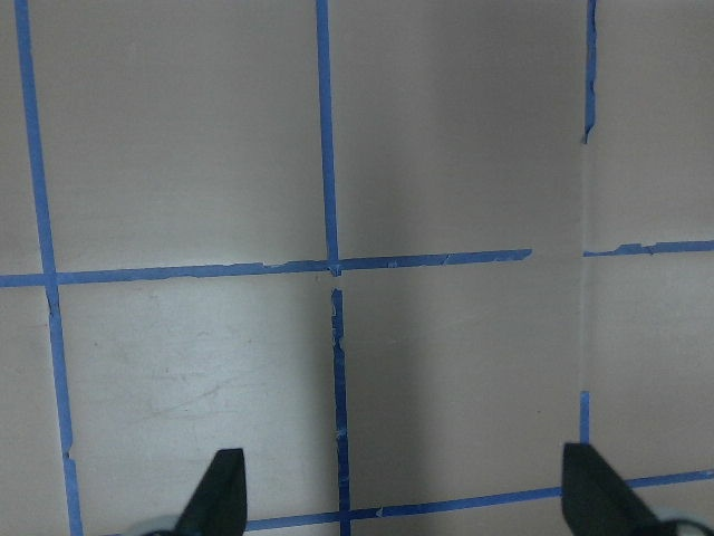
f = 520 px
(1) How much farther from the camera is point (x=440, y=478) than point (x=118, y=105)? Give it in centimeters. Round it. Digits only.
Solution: 7
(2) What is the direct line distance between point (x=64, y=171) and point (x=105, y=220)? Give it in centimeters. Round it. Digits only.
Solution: 5
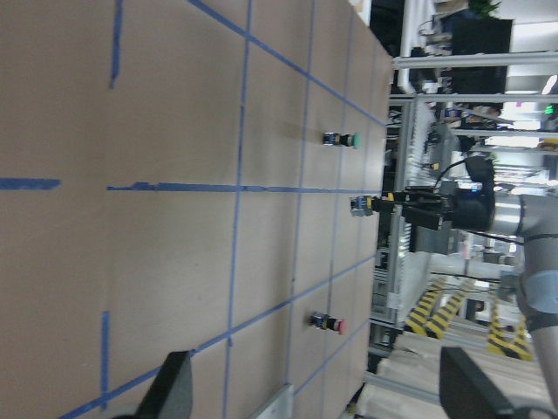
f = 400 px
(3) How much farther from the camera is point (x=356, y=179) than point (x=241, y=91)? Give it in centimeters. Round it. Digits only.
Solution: 59
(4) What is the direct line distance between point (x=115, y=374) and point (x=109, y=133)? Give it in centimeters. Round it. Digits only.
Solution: 27
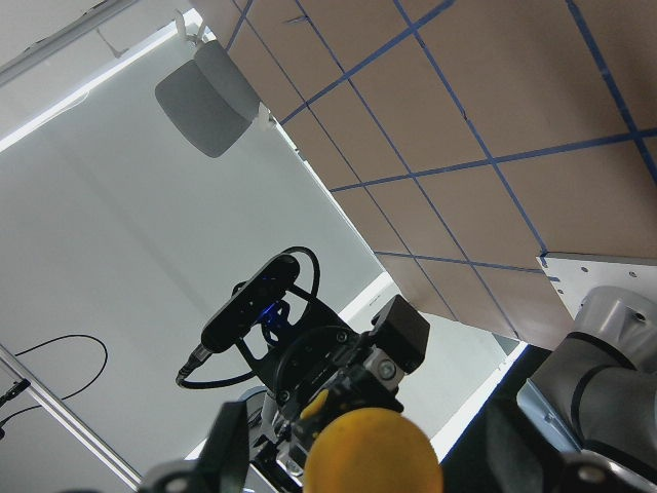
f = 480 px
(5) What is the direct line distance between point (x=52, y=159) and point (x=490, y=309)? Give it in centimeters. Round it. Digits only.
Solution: 202
